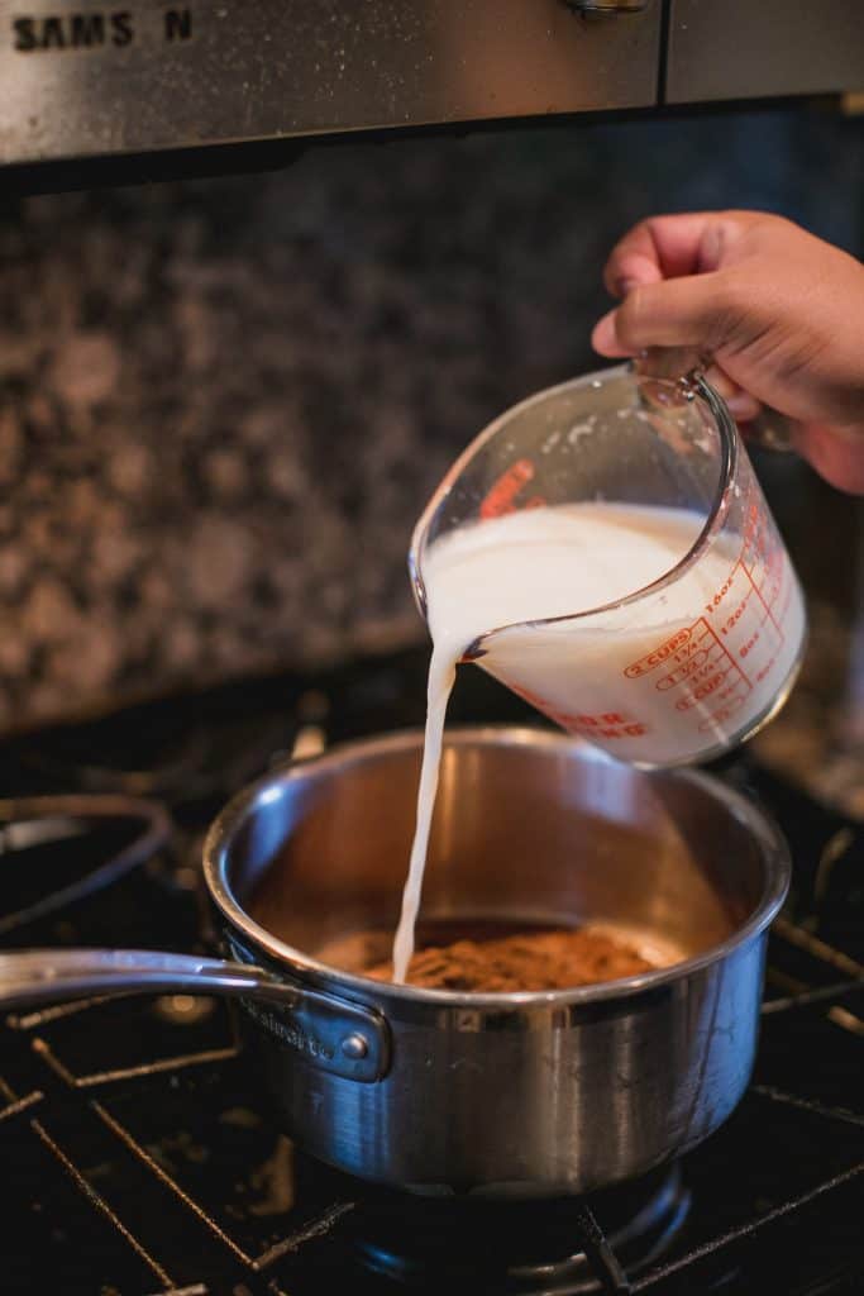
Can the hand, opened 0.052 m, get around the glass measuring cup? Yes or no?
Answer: No.
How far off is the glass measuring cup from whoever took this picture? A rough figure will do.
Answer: 0.58 m.
